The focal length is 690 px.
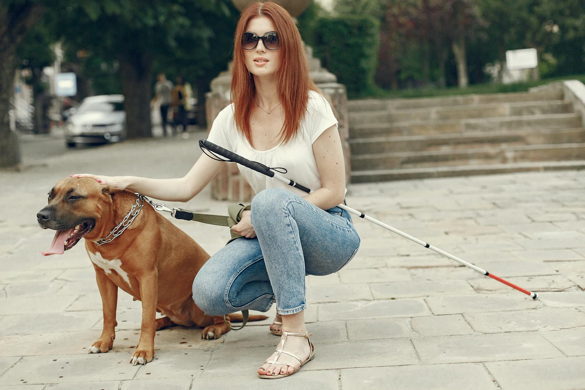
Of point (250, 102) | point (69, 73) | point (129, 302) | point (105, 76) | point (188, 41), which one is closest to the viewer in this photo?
point (250, 102)

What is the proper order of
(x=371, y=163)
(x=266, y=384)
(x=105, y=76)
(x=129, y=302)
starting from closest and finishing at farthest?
(x=266, y=384) < (x=129, y=302) < (x=371, y=163) < (x=105, y=76)

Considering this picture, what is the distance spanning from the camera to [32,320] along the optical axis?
434 cm

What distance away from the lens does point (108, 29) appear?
57.7 feet

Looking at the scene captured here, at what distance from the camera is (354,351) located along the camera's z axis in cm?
351

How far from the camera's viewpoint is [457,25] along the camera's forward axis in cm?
2975

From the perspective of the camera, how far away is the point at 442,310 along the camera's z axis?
13.6 feet

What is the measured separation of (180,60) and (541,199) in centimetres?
1677

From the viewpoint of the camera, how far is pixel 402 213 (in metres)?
7.48

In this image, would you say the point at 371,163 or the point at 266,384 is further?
the point at 371,163

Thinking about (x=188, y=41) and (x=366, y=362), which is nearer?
(x=366, y=362)

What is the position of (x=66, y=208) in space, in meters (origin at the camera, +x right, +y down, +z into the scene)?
(-1.04, 0.06, 3.17)

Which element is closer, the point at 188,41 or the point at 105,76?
the point at 188,41

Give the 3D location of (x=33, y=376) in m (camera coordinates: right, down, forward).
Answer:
(-1.25, 0.88, 3.32)

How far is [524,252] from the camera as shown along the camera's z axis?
548 centimetres

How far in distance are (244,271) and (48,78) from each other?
49824 mm

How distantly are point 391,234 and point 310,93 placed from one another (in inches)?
130

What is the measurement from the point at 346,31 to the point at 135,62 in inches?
279

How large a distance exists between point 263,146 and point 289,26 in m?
0.63

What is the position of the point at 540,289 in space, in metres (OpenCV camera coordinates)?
(1.60, 0.61, 4.43)

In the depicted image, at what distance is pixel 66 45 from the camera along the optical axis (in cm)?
1994

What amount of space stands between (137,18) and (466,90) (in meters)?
8.37

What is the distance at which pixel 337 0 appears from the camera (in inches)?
1896
